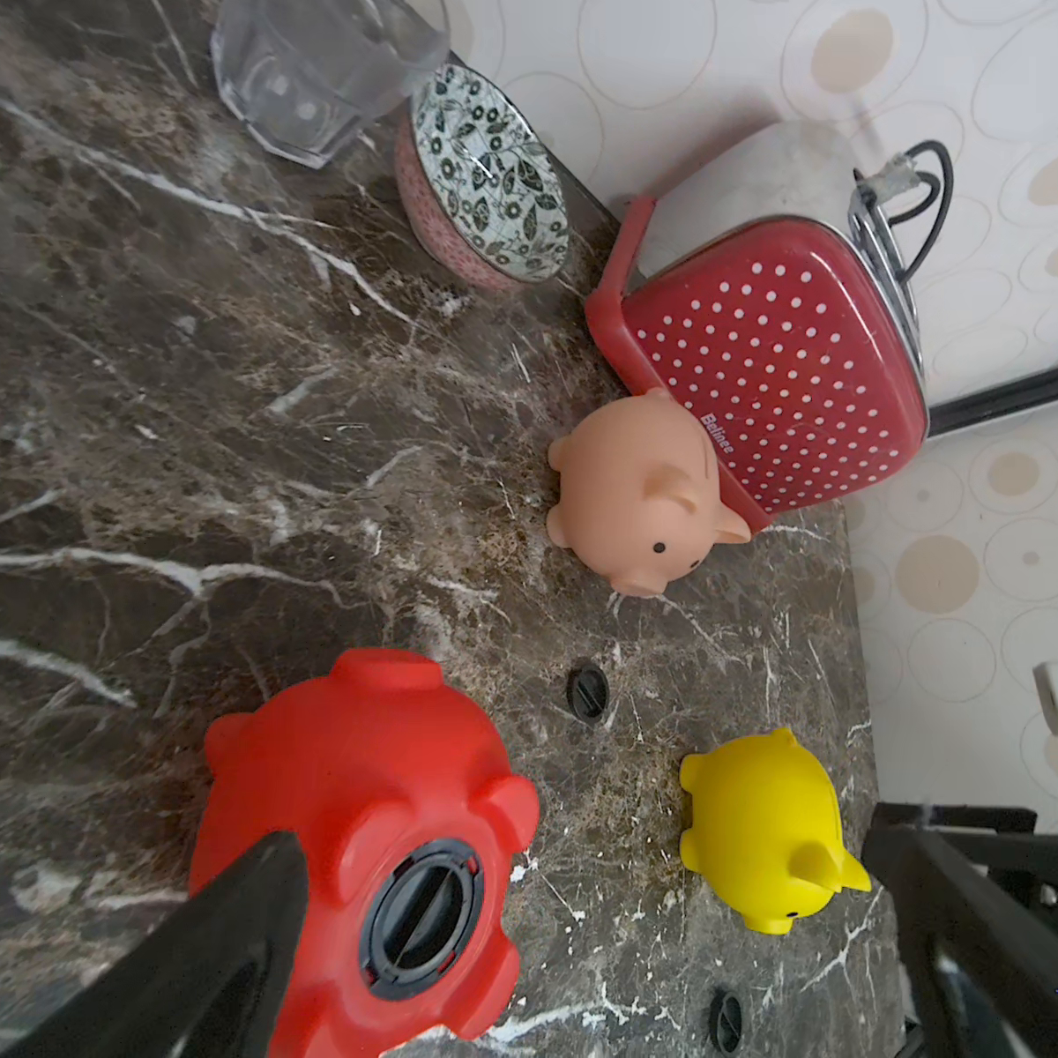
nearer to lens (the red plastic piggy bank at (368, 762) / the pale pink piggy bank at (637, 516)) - The red plastic piggy bank.
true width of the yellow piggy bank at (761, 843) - 4.5 inches.
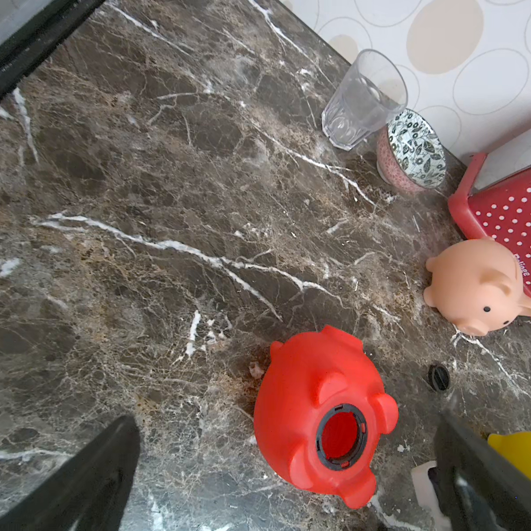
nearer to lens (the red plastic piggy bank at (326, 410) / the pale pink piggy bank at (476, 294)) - The red plastic piggy bank.
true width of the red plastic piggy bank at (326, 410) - 4.2 inches.
